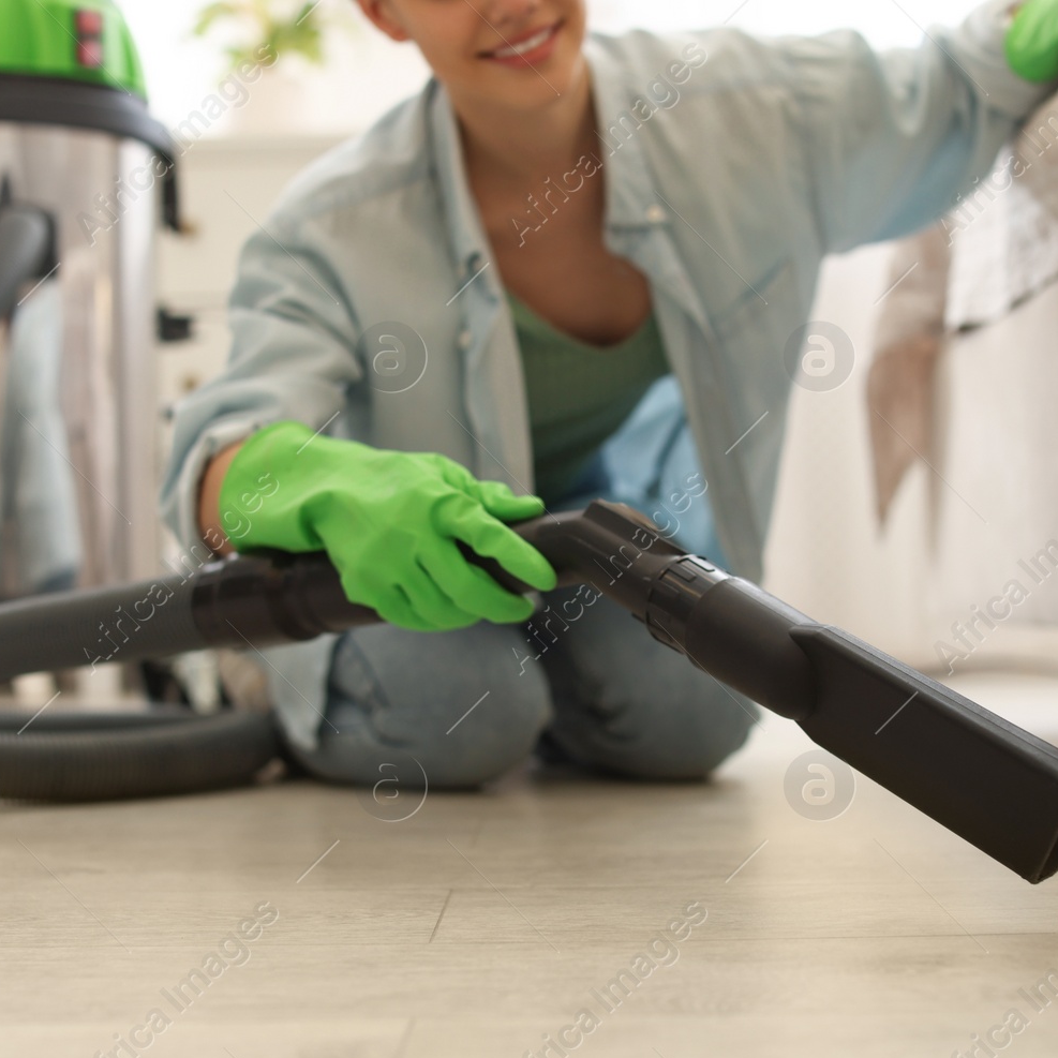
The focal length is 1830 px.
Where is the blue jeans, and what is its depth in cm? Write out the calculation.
Pixel: (522, 702)
Edges: (327, 705), (748, 702)
Size in the image = √((748 - 327)² + (705 - 702)²) = 421 px
Actual size ≈ 29.5 cm
Distance = focal length · actual size / size in the image = 1830 · 29.5 / 421 = 128.2 cm
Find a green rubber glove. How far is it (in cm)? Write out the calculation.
Pixel: (387, 525)
Edges: (225, 471), (554, 583)
Size in the image = √((554 - 225)² + (583 - 471)²) = 348 px
Actual size ≈ 19.5 cm
Distance = focal length · actual size / size in the image = 1830 · 19.5 / 348 = 102.5 cm
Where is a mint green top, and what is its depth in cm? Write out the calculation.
Pixel: (579, 393)
Edges: (539, 494), (649, 316)
Size in the image = √((649 - 539)² + (494 - 316)²) = 209 px
Actual size ≈ 15.0 cm
Distance = focal length · actual size / size in the image = 1830 · 15.0 / 209 = 131.3 cm
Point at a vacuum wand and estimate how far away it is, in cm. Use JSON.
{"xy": [747, 659], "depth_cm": 86.2}
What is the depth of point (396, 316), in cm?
123.5
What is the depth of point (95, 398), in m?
1.586
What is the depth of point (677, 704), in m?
1.279
